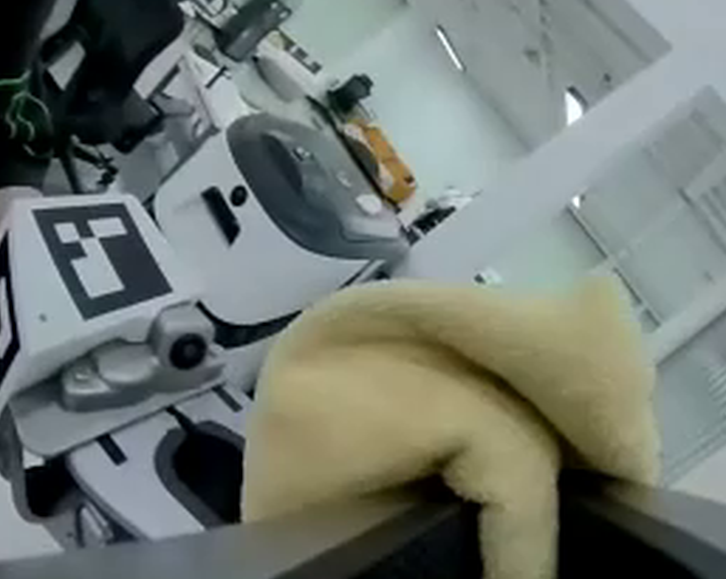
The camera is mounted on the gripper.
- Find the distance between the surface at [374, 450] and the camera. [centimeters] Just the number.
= 9
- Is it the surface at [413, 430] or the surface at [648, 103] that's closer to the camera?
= surface at [413, 430]
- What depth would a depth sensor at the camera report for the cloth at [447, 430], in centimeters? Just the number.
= 8
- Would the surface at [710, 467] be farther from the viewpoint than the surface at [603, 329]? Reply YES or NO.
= YES
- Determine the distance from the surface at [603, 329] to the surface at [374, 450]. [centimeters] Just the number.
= 5
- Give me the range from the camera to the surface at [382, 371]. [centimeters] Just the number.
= 10
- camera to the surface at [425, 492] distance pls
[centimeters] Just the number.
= 9
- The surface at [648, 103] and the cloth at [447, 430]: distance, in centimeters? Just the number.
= 177
